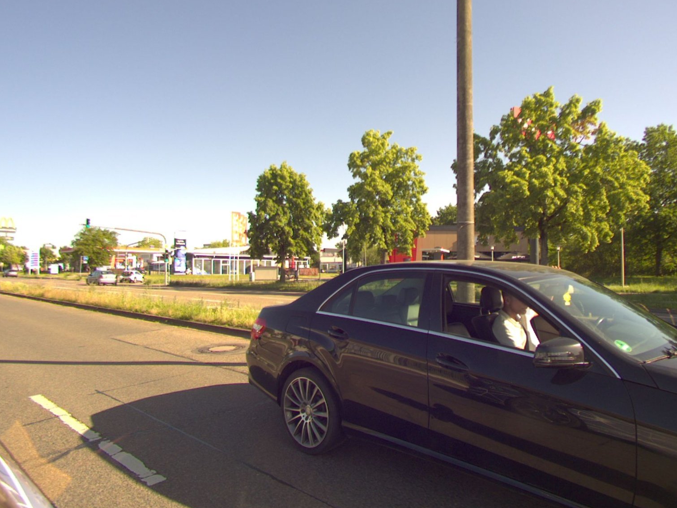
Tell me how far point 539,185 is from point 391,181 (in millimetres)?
13238

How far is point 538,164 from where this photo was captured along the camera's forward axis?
77.1 ft

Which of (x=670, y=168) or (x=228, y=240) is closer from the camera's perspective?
(x=670, y=168)

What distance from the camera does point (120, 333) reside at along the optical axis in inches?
411

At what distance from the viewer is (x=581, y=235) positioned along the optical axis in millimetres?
24965

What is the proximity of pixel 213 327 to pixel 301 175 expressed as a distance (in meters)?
33.6

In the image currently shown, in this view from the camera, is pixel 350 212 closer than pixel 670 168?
Yes

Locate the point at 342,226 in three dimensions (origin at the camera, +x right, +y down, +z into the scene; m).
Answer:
(0.31, -1.92, 31.63)

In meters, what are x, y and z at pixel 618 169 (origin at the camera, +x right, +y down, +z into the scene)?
(14.90, -4.37, 22.91)

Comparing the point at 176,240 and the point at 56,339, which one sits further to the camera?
the point at 176,240

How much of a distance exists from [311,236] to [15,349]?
1288 inches

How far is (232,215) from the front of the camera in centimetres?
6004

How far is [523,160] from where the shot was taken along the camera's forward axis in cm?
2382

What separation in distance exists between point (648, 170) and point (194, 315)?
2313cm

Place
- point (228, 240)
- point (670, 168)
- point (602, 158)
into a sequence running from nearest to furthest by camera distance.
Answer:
1. point (602, 158)
2. point (670, 168)
3. point (228, 240)

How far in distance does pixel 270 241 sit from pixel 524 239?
73.5 ft

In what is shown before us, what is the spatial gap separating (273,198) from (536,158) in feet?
78.5

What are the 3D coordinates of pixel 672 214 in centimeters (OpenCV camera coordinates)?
(3014, -350, 3851)

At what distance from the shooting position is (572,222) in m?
21.6

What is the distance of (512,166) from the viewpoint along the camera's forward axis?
91.4ft

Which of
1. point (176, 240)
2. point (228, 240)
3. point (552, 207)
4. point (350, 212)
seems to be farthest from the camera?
point (176, 240)

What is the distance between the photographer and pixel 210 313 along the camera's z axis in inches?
460

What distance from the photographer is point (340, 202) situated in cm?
3260
